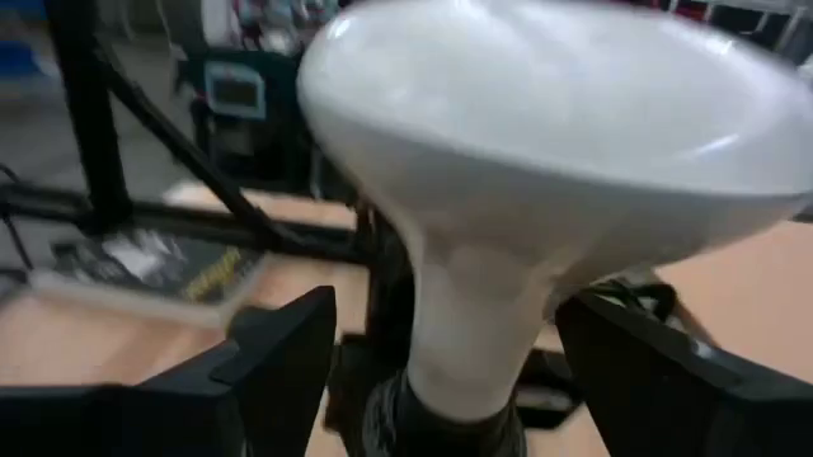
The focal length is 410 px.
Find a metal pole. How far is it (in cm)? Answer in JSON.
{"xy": [99, 132], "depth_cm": 49.6}
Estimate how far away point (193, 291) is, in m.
0.449
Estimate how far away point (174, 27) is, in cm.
276.4
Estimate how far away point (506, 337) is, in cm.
10.7
